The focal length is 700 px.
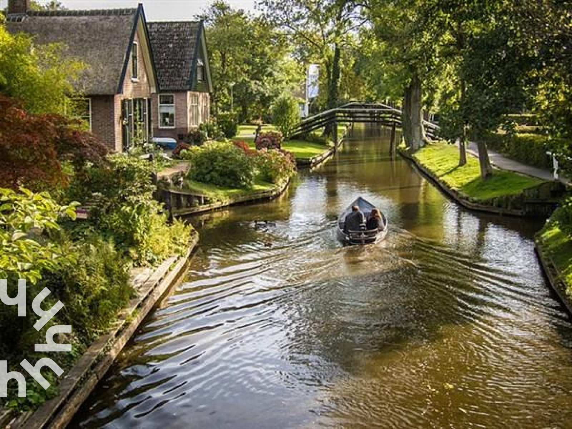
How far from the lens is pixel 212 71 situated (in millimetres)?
60469

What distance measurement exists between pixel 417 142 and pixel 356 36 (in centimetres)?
1661

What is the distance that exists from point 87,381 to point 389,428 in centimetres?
477

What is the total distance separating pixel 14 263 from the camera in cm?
802

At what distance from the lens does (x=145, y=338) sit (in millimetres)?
13891

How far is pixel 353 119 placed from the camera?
56062 mm

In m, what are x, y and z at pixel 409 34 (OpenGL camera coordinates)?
(4.82, 7.01, -27.23)

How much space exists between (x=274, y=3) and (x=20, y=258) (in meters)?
56.7

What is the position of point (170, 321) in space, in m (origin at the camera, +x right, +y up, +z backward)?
(-2.47, -2.29, -14.96)

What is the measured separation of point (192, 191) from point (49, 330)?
17.5 m

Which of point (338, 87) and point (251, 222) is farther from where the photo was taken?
point (338, 87)

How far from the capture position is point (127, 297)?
14391 mm

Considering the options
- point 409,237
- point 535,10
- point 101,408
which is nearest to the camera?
point 101,408

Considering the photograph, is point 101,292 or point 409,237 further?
point 409,237

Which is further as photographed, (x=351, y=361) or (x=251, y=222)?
(x=251, y=222)

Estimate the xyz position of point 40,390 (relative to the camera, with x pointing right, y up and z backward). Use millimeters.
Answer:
(-3517, -2532, -10023)

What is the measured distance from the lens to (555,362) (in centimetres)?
1273

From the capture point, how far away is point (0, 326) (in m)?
10.6

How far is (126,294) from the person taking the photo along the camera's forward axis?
47.1ft

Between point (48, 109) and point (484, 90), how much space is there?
14165 mm

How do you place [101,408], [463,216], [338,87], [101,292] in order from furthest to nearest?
1. [338,87]
2. [463,216]
3. [101,292]
4. [101,408]

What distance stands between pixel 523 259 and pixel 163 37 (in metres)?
30.5

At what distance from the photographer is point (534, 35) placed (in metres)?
16.2
